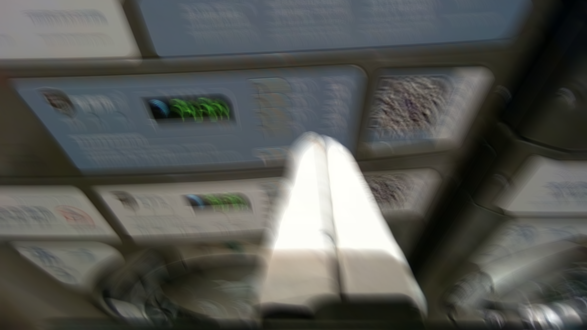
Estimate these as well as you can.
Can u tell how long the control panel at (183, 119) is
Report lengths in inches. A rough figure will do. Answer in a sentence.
The actual length of the control panel at (183, 119) is close to 11 inches.
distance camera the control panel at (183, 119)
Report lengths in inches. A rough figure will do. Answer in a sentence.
The camera depth at the control panel at (183, 119) is 11 inches.
